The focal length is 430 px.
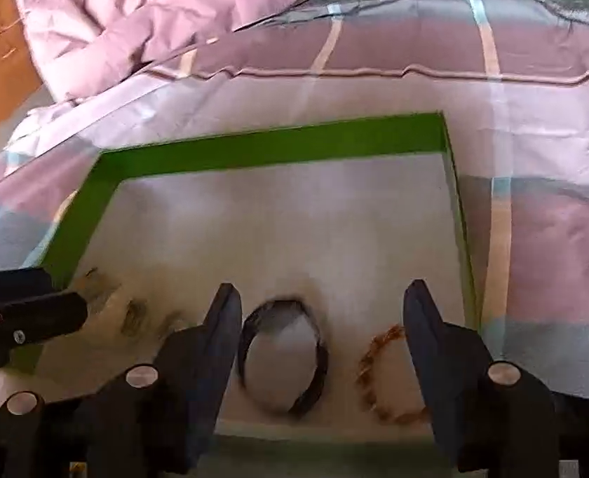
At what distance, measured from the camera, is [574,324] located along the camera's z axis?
0.221 metres

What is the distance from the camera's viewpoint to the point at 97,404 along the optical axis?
74 millimetres

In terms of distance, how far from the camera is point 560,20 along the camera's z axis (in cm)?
43.3

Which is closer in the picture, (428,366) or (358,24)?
(428,366)

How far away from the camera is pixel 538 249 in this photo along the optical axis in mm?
261

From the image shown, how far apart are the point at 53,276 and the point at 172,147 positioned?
0.136 m

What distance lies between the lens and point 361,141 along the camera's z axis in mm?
294

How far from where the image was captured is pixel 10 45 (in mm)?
561

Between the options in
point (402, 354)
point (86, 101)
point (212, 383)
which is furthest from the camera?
point (86, 101)

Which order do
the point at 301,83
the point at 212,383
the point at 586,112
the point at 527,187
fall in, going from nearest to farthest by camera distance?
1. the point at 212,383
2. the point at 527,187
3. the point at 586,112
4. the point at 301,83

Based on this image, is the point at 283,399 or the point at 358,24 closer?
the point at 283,399

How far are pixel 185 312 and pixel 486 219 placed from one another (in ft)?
0.745

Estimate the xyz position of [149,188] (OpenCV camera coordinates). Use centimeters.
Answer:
(-12.8, -4.2, 36.5)

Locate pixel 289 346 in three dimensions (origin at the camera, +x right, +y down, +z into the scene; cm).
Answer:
(-0.3, 6.8, 26.9)

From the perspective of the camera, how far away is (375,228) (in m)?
0.311

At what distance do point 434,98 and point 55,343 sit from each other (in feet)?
1.308

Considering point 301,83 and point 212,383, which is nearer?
point 212,383

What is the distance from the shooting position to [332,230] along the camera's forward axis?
0.319 meters

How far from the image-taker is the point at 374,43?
492 millimetres

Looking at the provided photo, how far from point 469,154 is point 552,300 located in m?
0.150

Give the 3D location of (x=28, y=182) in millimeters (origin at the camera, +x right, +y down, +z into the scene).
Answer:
(-332, -59, 462)

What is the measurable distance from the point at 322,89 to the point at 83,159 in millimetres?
299

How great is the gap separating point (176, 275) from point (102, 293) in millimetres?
61
